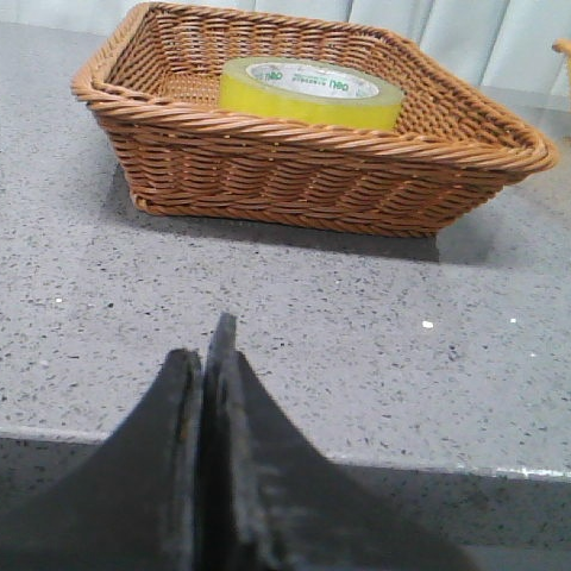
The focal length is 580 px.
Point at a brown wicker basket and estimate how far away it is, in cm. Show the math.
Pixel: (195, 159)
Opposite edges: (86, 101), (551, 144)
Size in the image = √((551 - 86)² + (144 - 101)²) = 467 px
Actual size ≈ 22.5 cm
Distance = focal length · actual size / size in the image = 580 · 22.5 / 467 = 27.9 cm
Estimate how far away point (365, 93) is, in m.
0.370
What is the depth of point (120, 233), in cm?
29.5
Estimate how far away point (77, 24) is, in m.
0.721
